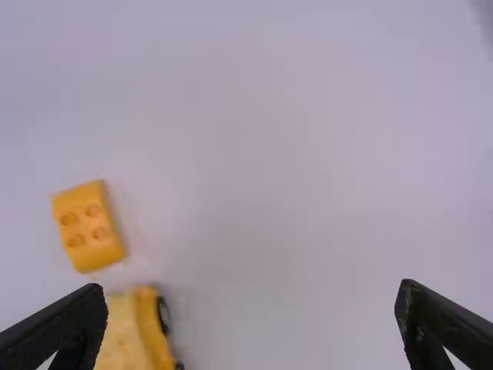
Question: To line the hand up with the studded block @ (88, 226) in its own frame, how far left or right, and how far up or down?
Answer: 10.3 centimetres to the left and 3.3 centimetres down

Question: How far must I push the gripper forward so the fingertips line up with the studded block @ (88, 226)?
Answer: 9.3 centimetres

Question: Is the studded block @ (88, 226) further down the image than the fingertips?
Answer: no

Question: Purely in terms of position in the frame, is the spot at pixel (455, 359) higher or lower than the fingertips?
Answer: lower

